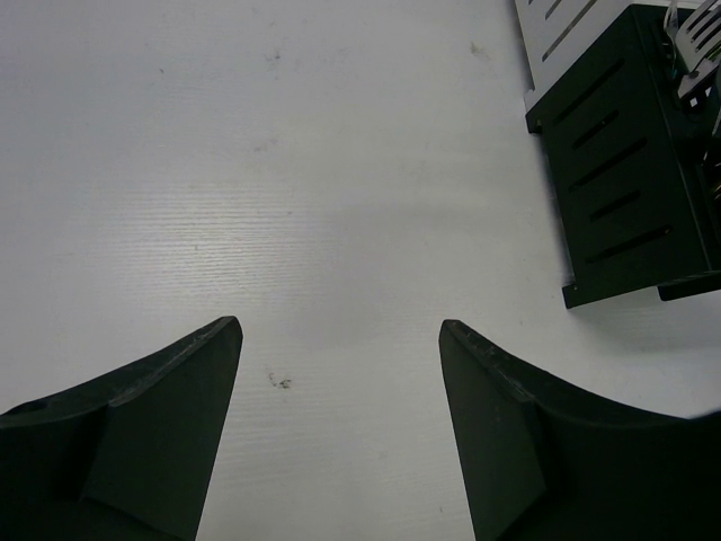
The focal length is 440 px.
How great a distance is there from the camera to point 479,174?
0.385 meters

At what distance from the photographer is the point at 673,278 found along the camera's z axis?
0.878 ft

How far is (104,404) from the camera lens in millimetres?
77

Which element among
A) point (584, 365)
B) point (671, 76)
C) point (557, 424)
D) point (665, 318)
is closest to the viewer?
point (557, 424)

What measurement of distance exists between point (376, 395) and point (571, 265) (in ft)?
0.627

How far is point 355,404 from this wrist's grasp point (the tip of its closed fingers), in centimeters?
18.6

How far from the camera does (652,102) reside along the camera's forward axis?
277 millimetres

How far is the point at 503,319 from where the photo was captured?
0.357m

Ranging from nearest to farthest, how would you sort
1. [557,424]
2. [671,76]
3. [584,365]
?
[557,424] < [671,76] < [584,365]

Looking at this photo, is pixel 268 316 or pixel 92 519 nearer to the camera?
pixel 92 519

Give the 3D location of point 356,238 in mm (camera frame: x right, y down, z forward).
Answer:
(1, -31, 350)

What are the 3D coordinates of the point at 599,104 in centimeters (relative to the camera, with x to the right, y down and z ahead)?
(17.9, -12.7, 31.9)

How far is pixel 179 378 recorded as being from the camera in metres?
0.101

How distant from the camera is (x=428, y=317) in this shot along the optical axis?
1.132 feet

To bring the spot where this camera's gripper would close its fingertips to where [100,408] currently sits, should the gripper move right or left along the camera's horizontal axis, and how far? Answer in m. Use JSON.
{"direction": "left", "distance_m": 0.037}

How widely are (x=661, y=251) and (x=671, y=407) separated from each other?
17.2cm

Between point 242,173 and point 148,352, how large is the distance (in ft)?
0.493

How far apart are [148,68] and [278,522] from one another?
0.357m

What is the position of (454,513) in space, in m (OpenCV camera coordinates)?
(0.072, 0.170, 0.314)

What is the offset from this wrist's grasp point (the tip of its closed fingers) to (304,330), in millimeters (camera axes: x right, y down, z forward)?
(-32, 22, 175)

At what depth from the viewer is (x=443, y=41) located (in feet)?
1.352

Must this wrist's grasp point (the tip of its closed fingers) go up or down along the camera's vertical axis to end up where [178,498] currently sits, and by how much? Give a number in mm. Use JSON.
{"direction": "down", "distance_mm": 34}

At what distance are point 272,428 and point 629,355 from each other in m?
0.300

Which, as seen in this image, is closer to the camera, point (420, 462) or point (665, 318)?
point (420, 462)

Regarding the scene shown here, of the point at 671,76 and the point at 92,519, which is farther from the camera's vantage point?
the point at 671,76

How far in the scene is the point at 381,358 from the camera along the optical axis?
1.084 ft

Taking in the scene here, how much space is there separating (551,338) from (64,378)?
36.1 cm
